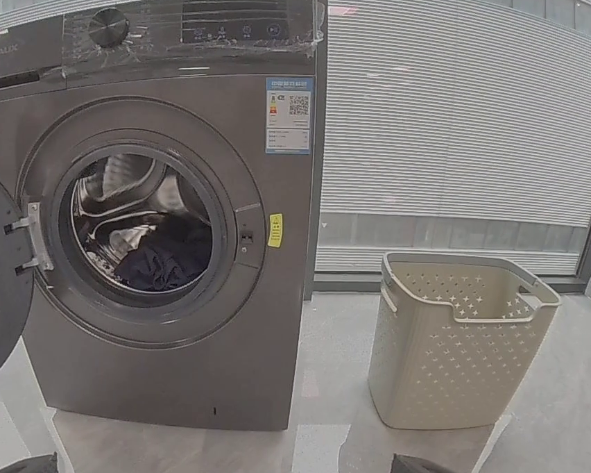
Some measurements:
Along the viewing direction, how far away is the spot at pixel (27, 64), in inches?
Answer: 17.1 in.
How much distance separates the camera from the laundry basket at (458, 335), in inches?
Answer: 27.0 in.
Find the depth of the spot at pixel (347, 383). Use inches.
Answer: 36.6 in.
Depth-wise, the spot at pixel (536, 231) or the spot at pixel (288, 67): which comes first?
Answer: The spot at pixel (288, 67).
